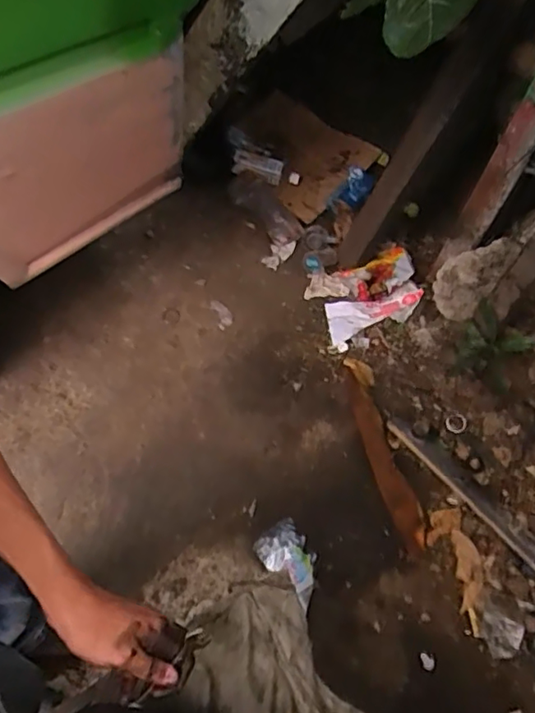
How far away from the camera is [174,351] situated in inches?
54.79

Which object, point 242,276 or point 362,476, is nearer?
point 362,476

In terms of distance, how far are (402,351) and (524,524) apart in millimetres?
436

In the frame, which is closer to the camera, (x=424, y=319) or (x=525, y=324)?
(x=525, y=324)

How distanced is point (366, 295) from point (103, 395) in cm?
68.9

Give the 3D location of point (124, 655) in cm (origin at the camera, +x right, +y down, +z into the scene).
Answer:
(-11.3, 23.3, 45.6)

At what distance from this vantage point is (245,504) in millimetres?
1246

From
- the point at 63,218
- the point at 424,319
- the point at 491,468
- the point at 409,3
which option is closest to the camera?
the point at 409,3

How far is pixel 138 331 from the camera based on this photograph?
4.589ft

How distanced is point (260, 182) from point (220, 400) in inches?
24.89

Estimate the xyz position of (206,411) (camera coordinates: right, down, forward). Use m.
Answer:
(-0.144, 0.126, 1.341)

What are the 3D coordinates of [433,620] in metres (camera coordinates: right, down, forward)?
(0.318, 0.508, 1.168)

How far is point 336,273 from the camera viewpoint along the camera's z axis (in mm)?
1467

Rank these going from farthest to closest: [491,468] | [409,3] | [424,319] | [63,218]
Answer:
1. [424,319]
2. [491,468]
3. [63,218]
4. [409,3]

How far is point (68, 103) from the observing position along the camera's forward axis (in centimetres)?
91.4

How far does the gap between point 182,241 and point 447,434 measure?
83.3 centimetres

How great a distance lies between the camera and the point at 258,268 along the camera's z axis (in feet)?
5.059

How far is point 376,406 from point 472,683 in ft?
1.770

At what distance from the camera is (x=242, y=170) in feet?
5.198

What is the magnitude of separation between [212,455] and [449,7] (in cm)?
96.1

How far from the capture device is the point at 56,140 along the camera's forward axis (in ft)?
3.136

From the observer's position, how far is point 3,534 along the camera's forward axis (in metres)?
0.436

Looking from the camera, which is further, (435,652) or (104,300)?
(104,300)
